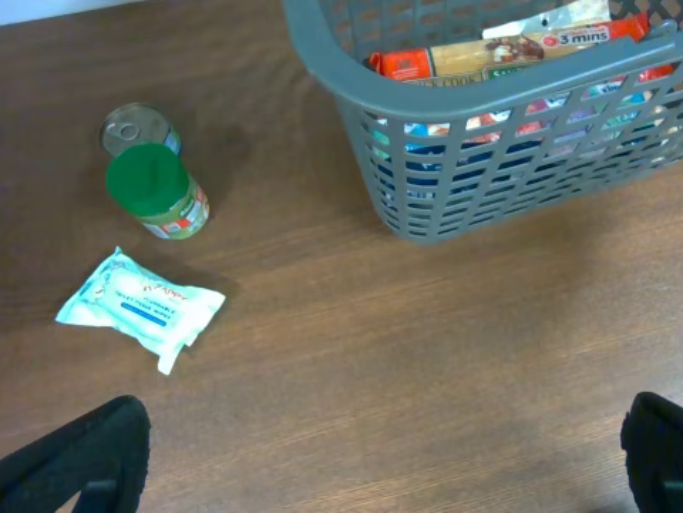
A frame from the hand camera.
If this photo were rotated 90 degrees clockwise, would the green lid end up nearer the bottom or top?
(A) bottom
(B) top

(B)

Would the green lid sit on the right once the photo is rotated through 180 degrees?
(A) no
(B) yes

(B)

